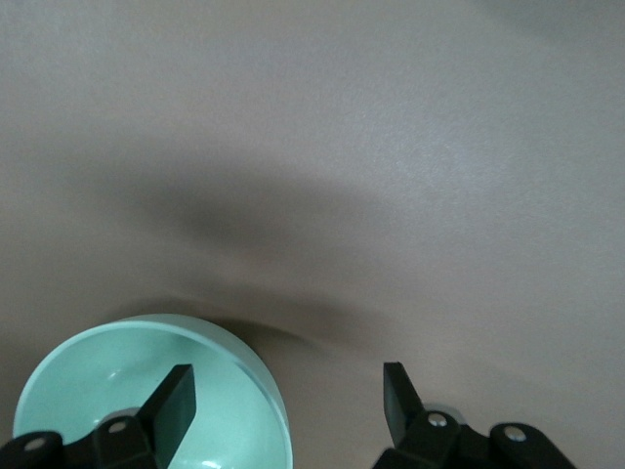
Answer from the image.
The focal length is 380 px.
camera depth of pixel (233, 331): 0.220 m
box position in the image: can't see any box
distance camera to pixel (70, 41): 0.200 m
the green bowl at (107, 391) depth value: 0.212 m
